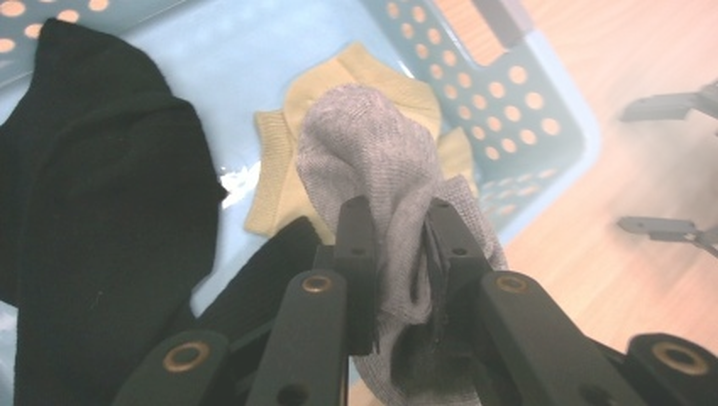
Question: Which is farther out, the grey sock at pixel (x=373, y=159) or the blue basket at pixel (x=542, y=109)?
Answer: The blue basket

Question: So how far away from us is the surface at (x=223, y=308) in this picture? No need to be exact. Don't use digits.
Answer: Seven inches

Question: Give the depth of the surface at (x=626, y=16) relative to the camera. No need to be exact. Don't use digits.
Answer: Twelve inches

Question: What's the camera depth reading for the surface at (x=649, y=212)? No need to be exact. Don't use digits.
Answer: Eleven inches

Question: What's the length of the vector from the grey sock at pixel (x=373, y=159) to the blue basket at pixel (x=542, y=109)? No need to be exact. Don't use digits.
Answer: Five inches

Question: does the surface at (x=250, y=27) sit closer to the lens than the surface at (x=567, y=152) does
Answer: No

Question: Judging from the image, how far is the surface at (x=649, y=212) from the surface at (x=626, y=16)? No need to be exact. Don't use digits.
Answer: Six inches

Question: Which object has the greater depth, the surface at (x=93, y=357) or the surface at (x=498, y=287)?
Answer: The surface at (x=93, y=357)

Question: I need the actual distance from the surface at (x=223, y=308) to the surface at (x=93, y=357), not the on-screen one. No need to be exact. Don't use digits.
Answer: Two inches

